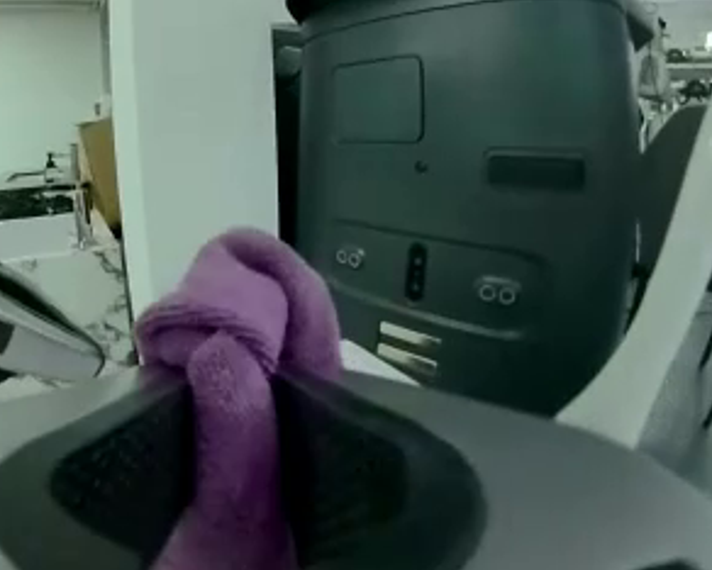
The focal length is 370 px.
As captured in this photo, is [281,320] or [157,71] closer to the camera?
[281,320]

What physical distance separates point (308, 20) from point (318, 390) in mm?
613

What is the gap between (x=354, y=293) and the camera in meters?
0.616

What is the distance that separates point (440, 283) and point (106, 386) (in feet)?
1.605

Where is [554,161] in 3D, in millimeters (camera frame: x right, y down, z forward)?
(238, -128, 417)

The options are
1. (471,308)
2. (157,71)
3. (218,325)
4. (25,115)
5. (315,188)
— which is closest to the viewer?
(218,325)

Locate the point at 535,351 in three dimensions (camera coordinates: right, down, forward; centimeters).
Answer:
(23.4, 9.3, 50.3)

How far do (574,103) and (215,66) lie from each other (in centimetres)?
47.2

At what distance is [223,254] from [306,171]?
1.775ft

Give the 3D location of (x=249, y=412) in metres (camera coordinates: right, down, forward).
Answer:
(-0.027, 0.036, 0.101)

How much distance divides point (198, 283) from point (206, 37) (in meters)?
0.486

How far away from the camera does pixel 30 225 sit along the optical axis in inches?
30.71

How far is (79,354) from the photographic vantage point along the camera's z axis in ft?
0.572

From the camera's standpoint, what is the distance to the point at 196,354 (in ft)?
0.316

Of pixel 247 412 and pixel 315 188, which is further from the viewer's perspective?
pixel 315 188

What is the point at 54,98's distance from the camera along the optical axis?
6.957ft

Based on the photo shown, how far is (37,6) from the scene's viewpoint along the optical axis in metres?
1.700

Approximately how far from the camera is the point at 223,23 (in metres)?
0.415

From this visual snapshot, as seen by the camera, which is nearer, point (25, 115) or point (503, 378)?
point (503, 378)

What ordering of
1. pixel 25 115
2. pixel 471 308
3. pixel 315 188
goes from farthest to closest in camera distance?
1. pixel 25 115
2. pixel 315 188
3. pixel 471 308

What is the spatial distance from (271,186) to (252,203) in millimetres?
46

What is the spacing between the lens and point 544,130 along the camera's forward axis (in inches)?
16.05

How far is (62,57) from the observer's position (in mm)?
2024
